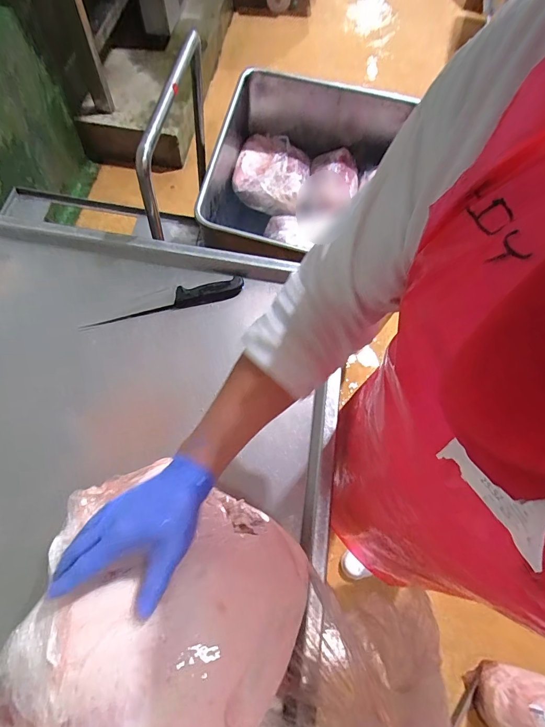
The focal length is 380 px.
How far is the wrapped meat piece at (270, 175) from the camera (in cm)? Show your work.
Endpoints: (270, 136), (270, 216)
Physical size: about 29.0 cm
Apparent size = 216 - 136 = 80 px
Distance from the camera = focal length * physical size / apparent size = 380 * 29.0 / 80 = 137.8 cm
